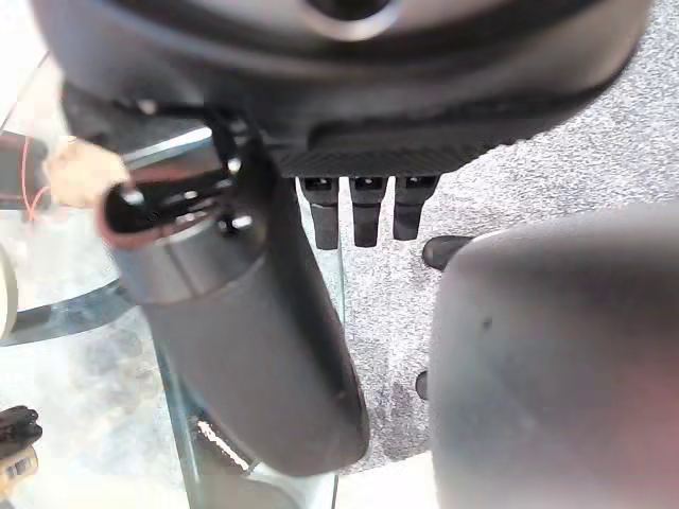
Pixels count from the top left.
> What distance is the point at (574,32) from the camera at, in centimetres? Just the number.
4.4
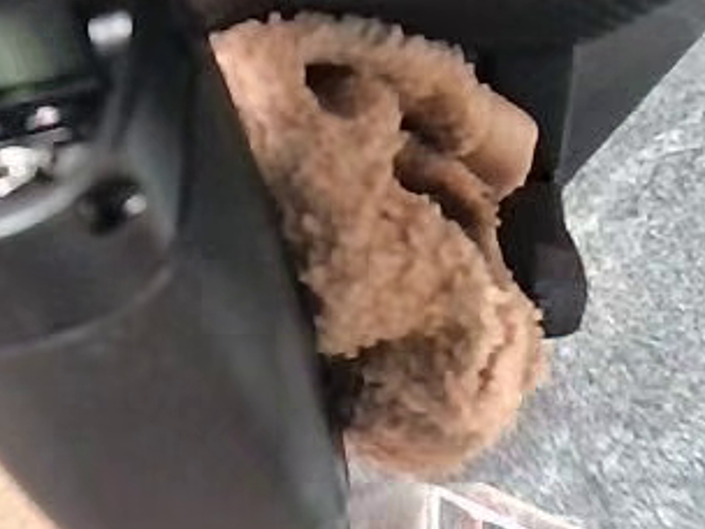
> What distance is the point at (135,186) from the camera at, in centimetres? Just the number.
6.2
